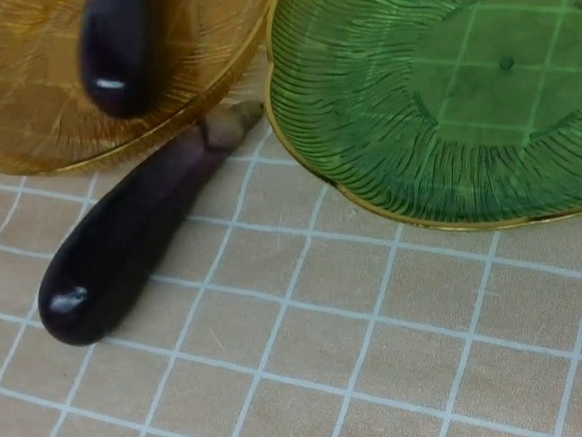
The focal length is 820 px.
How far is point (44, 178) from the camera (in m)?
0.470
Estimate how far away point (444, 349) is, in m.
0.361
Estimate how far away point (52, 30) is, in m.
0.523
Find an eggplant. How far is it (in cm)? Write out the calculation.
Pixel: (114, 247)
Endpoints: (55, 338), (204, 116)
Apparent span = sqrt((204 - 55)^2 + (338 - 116)^2) = 267 px
Physical span: about 14.2 cm
Distance from the camera = focal length * physical span / apparent span = 820 * 14.2 / 267 = 43.6 cm
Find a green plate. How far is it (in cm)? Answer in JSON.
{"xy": [495, 93], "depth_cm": 40.4}
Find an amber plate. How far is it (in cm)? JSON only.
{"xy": [5, 111], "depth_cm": 49.9}
